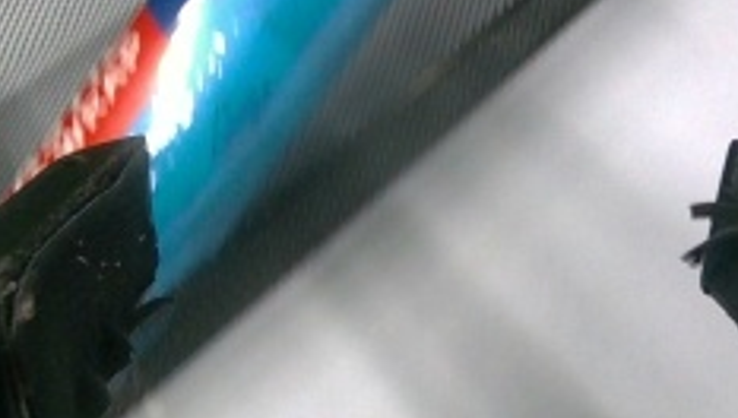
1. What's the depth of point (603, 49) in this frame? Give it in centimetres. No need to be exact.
27 cm
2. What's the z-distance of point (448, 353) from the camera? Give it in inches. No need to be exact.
9 in
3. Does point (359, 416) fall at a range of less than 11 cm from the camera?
no
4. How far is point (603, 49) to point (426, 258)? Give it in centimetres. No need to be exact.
11 cm
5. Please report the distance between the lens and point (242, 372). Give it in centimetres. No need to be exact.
24 cm
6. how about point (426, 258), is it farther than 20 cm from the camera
yes
